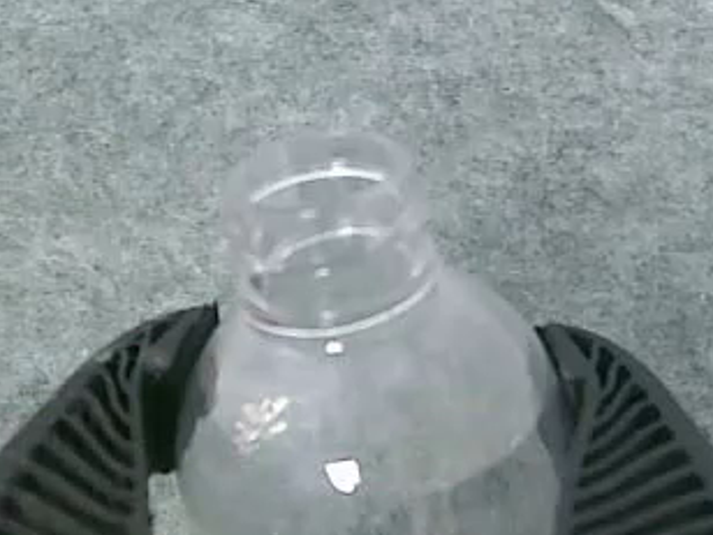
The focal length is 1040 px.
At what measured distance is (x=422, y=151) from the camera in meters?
0.263

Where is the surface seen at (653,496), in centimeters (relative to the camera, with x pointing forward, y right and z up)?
(9.8, 2.7, -2.1)

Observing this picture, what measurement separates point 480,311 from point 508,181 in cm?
13.9

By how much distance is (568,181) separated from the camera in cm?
25.8

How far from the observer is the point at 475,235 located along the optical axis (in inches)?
9.96

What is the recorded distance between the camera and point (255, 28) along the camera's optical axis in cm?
28.2

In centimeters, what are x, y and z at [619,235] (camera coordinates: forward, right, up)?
(25.2, 6.4, 0.8)

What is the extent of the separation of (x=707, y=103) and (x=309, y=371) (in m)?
0.185

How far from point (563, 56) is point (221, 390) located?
18.3 cm

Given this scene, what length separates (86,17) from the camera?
28.5 cm

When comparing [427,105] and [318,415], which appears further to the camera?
[427,105]

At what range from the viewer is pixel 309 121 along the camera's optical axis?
268mm

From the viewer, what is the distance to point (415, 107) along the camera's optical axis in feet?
0.883

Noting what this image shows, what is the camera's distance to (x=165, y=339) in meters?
0.126

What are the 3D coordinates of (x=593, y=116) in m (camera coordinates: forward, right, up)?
(0.266, 0.062, 0.039)

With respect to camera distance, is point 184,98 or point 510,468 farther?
point 184,98

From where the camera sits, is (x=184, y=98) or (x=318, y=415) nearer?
(x=318, y=415)

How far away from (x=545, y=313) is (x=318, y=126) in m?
0.075

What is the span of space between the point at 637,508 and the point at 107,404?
0.183 feet

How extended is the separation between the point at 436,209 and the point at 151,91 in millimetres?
82

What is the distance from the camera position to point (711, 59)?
27.3cm
